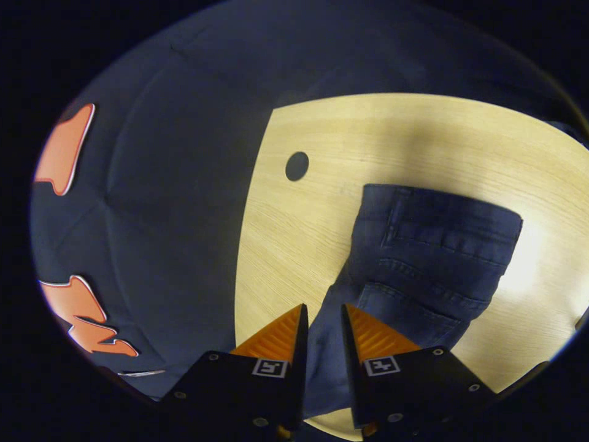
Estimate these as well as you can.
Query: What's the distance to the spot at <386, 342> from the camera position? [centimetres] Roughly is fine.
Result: 8 centimetres
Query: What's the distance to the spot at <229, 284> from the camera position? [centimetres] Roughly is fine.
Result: 46 centimetres
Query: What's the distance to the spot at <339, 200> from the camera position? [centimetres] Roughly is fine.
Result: 25 centimetres
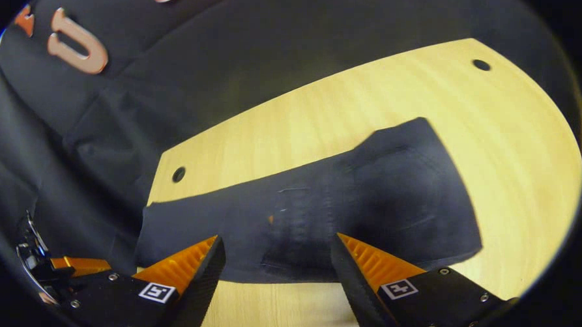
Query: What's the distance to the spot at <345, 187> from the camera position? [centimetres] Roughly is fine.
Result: 25 centimetres
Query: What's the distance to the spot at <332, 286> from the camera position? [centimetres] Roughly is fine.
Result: 22 centimetres
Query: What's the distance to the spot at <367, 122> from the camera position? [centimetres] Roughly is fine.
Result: 34 centimetres
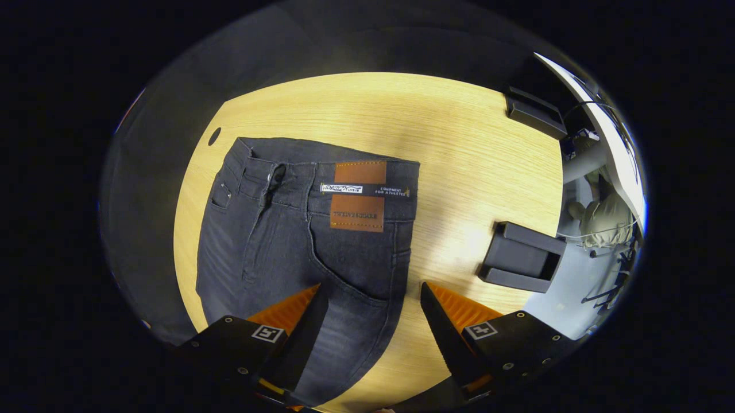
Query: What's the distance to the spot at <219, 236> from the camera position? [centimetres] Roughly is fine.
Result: 21 centimetres
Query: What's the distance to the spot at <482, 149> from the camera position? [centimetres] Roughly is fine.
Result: 13 centimetres
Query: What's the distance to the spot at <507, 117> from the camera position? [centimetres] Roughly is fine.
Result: 13 centimetres
